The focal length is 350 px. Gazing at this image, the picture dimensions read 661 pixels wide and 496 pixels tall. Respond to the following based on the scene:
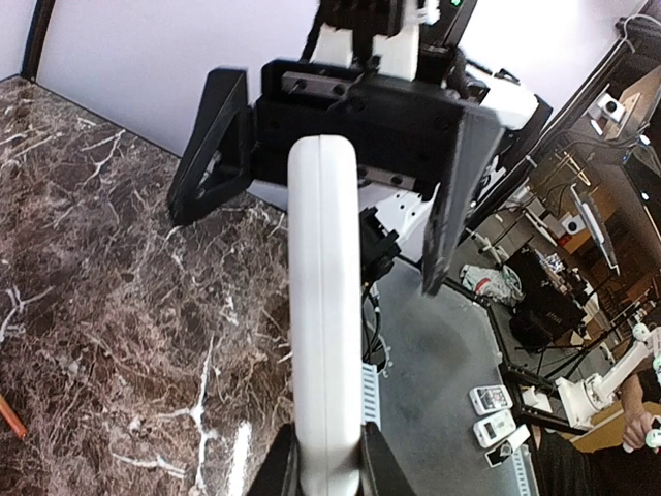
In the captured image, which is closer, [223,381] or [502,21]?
[223,381]

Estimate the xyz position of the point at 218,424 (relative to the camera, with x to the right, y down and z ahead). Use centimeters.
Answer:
(-10.6, 17.9, 32.3)

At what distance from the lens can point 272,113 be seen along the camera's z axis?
0.174 m

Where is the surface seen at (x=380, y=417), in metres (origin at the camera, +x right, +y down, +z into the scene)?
(0.080, 0.230, 0.443)

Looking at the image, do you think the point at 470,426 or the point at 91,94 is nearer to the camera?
the point at 470,426

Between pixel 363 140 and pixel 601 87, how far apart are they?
68.4 centimetres

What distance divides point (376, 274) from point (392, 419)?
207mm

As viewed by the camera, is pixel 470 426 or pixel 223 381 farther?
pixel 470 426

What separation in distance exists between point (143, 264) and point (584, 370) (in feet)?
13.390

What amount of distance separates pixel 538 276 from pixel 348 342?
12.058 feet

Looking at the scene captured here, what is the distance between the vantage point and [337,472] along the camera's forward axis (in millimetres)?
77

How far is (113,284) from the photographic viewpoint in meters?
0.359

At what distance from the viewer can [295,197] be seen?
80mm

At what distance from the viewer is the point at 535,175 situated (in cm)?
62.6

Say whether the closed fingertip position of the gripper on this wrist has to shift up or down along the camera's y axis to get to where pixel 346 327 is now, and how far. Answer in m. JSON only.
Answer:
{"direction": "up", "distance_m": 0.037}

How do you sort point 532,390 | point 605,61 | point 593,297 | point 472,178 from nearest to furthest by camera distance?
point 472,178, point 605,61, point 532,390, point 593,297

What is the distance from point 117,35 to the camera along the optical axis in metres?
0.517

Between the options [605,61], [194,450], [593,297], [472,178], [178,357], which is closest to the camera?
[472,178]

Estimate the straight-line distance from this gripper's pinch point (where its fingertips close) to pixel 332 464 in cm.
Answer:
1.6

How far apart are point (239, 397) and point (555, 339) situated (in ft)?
12.319

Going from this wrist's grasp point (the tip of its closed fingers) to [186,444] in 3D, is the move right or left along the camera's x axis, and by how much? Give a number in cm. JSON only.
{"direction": "left", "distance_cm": 13.3}

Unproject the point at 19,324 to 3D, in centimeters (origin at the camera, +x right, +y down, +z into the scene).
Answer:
(-30.1, 7.5, 25.7)

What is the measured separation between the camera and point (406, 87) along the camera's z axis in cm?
14.7

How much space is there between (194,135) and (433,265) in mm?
104

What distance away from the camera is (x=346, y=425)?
0.255ft

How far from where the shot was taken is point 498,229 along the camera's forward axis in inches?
160.87

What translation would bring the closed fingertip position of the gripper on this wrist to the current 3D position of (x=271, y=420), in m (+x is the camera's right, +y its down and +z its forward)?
(-0.059, 0.135, 0.269)
